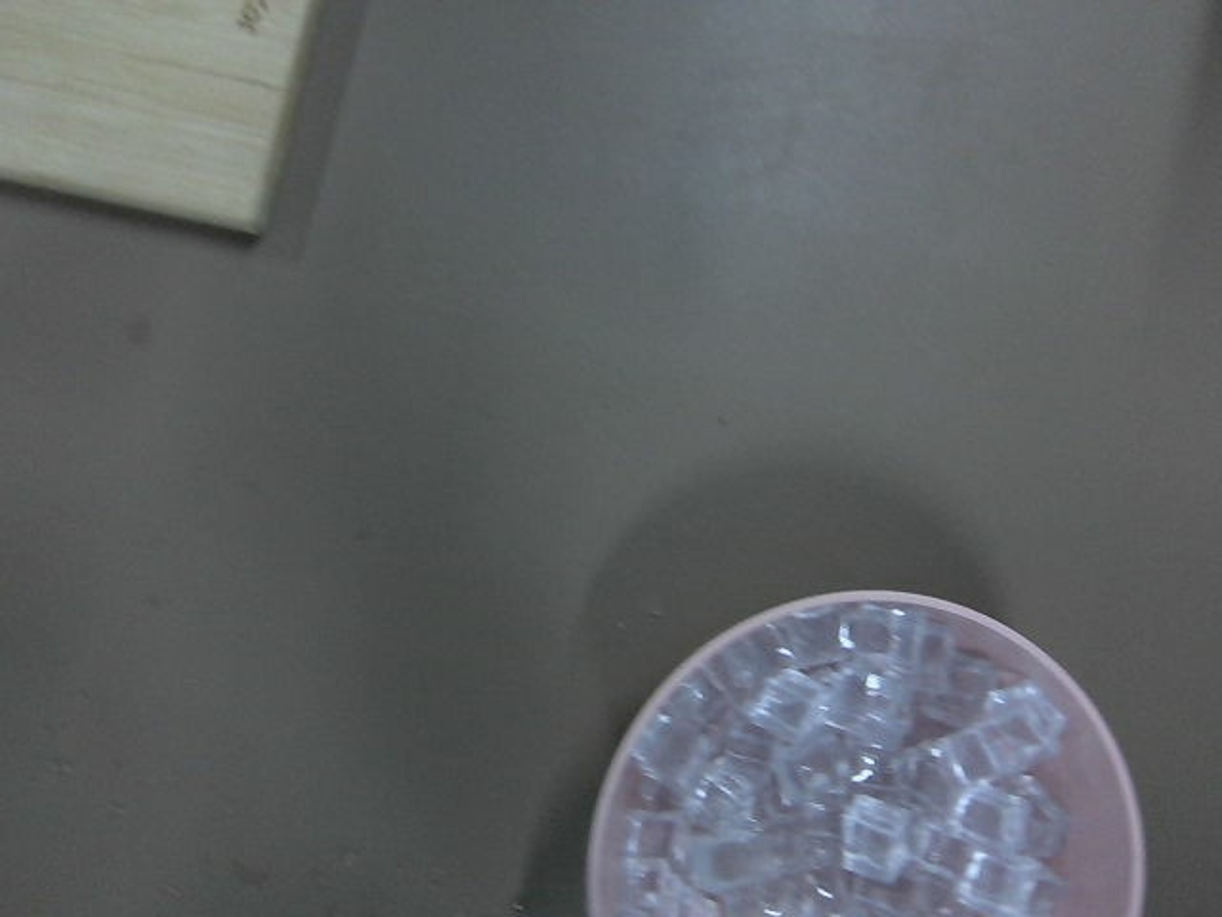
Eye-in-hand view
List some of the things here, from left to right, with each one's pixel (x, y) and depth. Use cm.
1. wooden board: [172, 107]; 39.3 cm
2. clear plastic cube: [650, 885]; 34.6 cm
3. clear plastic cube: [652, 835]; 35.1 cm
4. clear plastic cube: [697, 702]; 33.2 cm
5. clear plastic cube: [726, 795]; 35.3 cm
6. clear plastic cube: [745, 663]; 32.6 cm
7. clear plastic cube: [787, 700]; 33.6 cm
8. clear plastic cube: [810, 639]; 32.9 cm
9. clear plastic cube: [814, 768]; 35.9 cm
10. clear plastic cube: [871, 705]; 34.4 cm
11. clear plastic cube: [873, 830]; 35.2 cm
12. clear plastic cube: [927, 772]; 35.3 cm
13. clear plastic cube: [938, 849]; 34.8 cm
14. clear plastic cube: [970, 679]; 34.1 cm
15. clear plastic cube: [993, 818]; 34.3 cm
16. clear plastic cube: [1026, 696]; 33.1 cm
17. clear plastic cube: [1047, 826]; 34.6 cm
18. pink bowl: [1102, 858]; 32.9 cm

